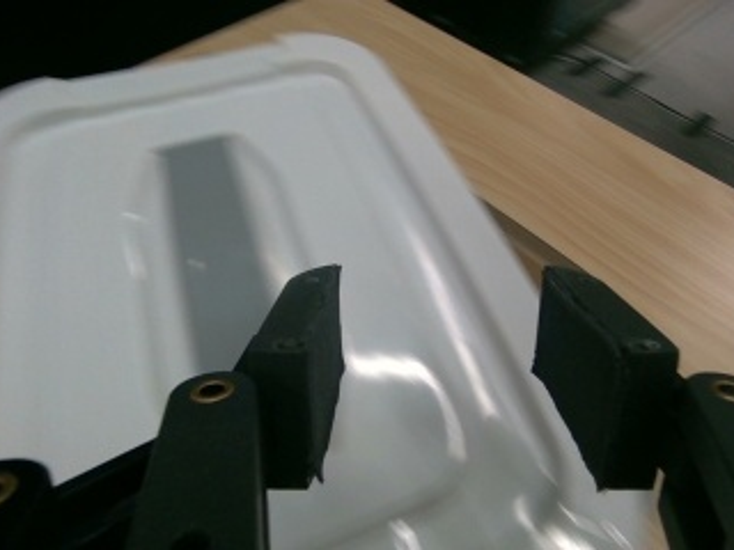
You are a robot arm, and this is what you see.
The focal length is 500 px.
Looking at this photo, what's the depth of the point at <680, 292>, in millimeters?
Around 308 millimeters.
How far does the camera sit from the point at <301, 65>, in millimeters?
That's 414 millimeters.
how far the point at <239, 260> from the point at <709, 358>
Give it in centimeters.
They're about 29.0 centimeters apart.
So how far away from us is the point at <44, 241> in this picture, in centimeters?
That's 32.6 centimeters.
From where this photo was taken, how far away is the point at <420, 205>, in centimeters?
That's 32.9 centimeters.
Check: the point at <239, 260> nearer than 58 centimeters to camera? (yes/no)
Yes.
